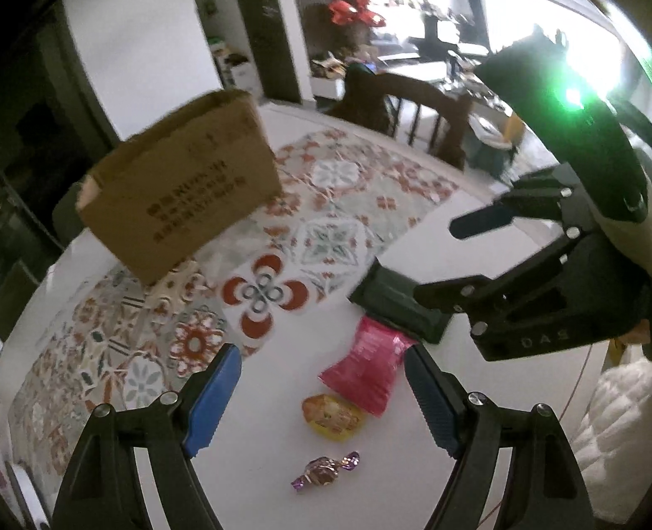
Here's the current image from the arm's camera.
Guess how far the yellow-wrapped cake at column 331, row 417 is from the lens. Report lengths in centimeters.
16.4 centimeters from the camera.
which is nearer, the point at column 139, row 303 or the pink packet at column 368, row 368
That's the pink packet at column 368, row 368.
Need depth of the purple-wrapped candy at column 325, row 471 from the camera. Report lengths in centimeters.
Depth: 14.1 centimeters.
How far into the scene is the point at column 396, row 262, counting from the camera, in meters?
The camera is 0.255 meters from the point at column 396, row 262.
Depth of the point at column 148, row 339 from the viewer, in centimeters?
Approximately 24.0 centimeters.
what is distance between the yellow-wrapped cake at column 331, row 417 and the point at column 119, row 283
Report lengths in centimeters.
About 36.1 centimeters apart.
